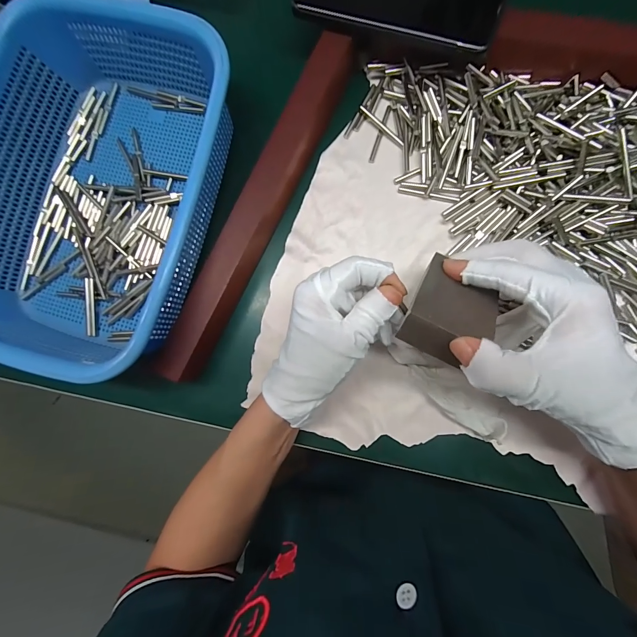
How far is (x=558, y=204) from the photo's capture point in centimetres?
25.7

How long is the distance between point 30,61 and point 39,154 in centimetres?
7.4

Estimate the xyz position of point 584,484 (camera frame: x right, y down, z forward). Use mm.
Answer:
(208, 130, 249)

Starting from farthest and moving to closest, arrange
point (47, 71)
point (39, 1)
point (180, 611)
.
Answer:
point (47, 71), point (39, 1), point (180, 611)

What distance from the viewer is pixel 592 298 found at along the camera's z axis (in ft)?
0.53

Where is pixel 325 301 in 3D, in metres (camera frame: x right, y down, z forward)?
(0.004, -0.011, 0.203)

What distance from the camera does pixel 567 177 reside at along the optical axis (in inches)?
10.13

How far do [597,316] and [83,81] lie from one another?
460 millimetres

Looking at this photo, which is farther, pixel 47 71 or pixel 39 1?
pixel 47 71

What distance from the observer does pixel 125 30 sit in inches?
10.20

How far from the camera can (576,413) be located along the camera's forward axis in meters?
0.17

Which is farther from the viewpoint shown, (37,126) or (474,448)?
(37,126)

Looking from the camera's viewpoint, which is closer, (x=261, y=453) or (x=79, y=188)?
(x=261, y=453)

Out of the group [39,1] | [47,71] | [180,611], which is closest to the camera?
[180,611]

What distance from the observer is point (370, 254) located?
286 millimetres

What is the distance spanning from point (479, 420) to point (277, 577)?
179 mm

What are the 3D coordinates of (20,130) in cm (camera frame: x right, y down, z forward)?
(-26.6, -16.8, 28.5)

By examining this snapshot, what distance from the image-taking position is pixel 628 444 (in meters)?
0.17

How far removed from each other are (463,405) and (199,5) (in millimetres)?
471

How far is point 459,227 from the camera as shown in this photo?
27.4 centimetres

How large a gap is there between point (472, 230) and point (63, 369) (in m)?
0.35

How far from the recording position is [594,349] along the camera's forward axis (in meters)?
0.16

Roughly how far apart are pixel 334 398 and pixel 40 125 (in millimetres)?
371
